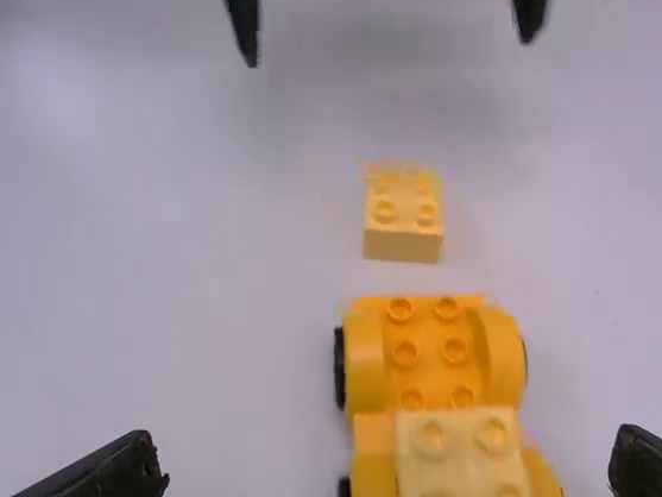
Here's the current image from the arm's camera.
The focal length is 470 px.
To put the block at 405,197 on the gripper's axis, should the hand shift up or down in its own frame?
up
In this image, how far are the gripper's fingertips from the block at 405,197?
4.7 in
